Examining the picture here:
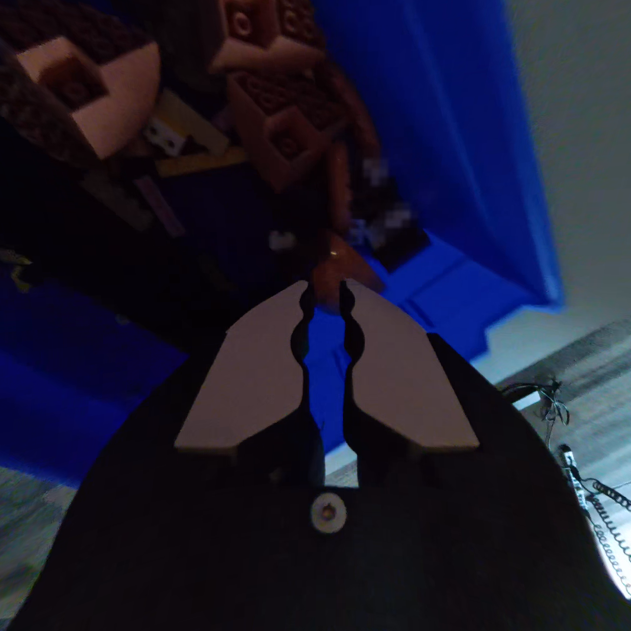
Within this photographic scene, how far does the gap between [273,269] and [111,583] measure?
0.161 m

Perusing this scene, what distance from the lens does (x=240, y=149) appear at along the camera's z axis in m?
0.152

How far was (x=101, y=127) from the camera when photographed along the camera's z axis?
119 mm

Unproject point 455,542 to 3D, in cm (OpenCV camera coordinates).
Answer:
(2.2, 3.5, 4.6)

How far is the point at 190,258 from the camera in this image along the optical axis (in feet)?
0.558

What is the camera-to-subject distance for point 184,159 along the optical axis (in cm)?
14.9

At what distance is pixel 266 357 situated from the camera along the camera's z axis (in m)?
0.086

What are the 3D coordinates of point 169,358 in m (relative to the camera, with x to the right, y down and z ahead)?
(-0.104, 0.030, 0.223)

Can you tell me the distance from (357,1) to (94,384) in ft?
0.866

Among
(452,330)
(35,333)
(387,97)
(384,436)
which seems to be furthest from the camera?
(35,333)

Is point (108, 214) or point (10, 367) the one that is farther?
point (10, 367)

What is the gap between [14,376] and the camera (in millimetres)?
198

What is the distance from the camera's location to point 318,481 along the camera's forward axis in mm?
153

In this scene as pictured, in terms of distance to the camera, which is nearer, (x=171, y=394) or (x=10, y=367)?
(x=171, y=394)

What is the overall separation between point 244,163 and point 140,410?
0.132m

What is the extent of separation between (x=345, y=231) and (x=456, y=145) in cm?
7.8

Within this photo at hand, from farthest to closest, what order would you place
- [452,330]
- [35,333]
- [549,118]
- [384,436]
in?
[35,333] → [549,118] → [452,330] → [384,436]

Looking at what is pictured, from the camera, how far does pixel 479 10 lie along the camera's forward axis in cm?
6.4

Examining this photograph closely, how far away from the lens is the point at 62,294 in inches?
7.35

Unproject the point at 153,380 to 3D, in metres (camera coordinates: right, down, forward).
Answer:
(-0.120, 0.047, 0.232)

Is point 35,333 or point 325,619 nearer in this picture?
point 325,619

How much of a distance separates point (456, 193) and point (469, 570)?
0.127m

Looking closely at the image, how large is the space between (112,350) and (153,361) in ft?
0.085
